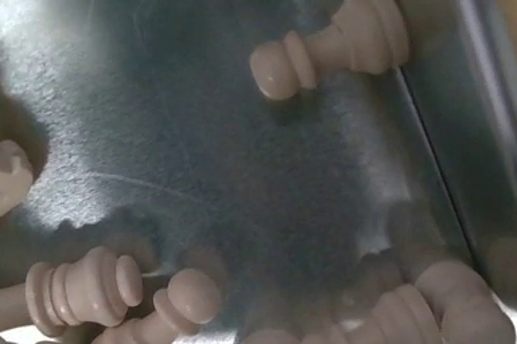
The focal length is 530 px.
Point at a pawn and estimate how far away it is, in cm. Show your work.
Pixel: (366, 40)
Edges: (257, 82), (403, 18)
Size in the image = √((403 − 257)² + (82 − 18)²) = 159 px
True size ≈ 2.8 cm
Depth = focal length × true size / size in the image = 530 × 2.8 / 159 = 9.3 cm
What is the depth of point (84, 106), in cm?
10.8
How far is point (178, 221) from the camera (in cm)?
11.3
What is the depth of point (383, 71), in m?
0.098
